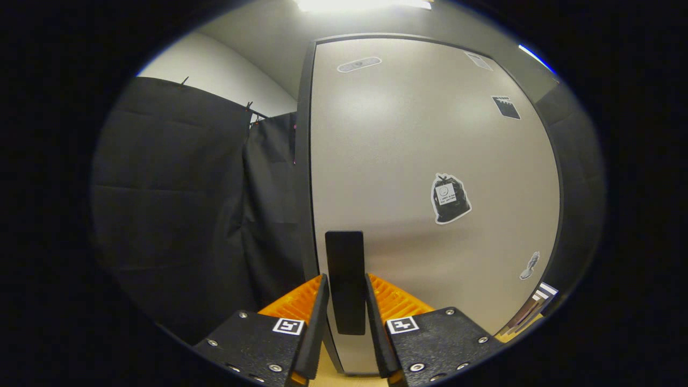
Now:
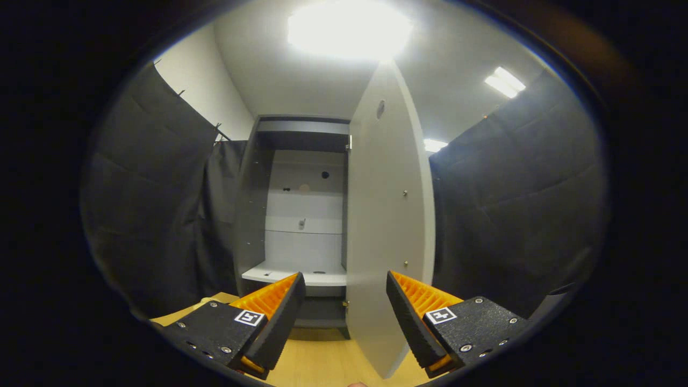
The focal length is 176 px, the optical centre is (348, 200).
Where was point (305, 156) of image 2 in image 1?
hidden
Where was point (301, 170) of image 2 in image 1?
hidden
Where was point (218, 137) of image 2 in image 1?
[253, 118]
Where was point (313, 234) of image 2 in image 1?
hidden
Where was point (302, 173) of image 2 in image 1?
hidden
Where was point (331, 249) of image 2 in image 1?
hidden
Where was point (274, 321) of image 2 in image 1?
on the gripper
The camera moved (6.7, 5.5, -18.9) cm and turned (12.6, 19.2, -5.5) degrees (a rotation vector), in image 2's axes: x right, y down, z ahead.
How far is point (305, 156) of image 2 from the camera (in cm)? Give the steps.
Same point in image 1: hidden, so can't triangulate
Depth by eye ≈ 83.9 cm
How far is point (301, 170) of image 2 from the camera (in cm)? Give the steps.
Same point in image 1: hidden, so can't triangulate
Depth by eye ≈ 81.7 cm
